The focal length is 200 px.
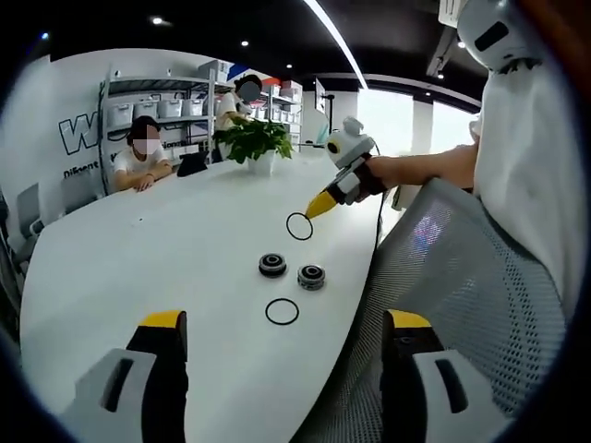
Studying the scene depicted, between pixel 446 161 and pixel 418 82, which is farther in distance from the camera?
pixel 418 82

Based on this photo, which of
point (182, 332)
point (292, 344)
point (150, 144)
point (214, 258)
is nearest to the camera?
point (182, 332)

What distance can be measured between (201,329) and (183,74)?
3472 mm

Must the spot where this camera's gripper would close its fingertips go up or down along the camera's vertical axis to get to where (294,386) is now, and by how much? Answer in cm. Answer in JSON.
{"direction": "down", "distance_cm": 10.1}

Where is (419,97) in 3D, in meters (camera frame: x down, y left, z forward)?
(-3.703, -3.746, 3.840)

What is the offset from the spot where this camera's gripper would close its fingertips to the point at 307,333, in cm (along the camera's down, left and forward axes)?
(7.1, -1.6, 9.0)

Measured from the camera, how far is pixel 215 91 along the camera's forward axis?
8.057 feet

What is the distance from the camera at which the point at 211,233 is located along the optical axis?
0.409 m

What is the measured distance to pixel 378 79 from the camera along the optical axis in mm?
3796

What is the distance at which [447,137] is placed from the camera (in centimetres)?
385.2

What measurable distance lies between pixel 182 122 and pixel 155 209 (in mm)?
2351

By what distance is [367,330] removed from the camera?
208mm

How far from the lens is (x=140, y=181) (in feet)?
2.517

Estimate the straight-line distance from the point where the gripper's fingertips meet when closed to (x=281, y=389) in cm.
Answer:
10.6

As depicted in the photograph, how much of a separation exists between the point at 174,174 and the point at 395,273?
123.7 centimetres

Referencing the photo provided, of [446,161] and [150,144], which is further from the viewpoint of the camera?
[150,144]

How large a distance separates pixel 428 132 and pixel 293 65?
4156 mm

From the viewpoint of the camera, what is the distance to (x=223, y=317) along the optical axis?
0.218 metres

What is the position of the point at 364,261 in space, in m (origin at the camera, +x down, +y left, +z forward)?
(0.069, -0.134, 0.336)

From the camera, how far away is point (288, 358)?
0.173 metres

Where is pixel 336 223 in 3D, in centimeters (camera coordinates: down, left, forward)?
(-0.1, -11.3, 47.6)

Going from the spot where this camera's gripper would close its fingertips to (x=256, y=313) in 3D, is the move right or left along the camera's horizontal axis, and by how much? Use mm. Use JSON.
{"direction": "left", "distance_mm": 48}

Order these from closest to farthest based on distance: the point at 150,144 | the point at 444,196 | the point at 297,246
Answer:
the point at 444,196
the point at 297,246
the point at 150,144

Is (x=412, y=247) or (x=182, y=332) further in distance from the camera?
(x=412, y=247)

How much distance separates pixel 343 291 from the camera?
0.888ft

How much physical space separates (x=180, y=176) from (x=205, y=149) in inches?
83.30

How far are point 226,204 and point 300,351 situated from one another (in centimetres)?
48.1
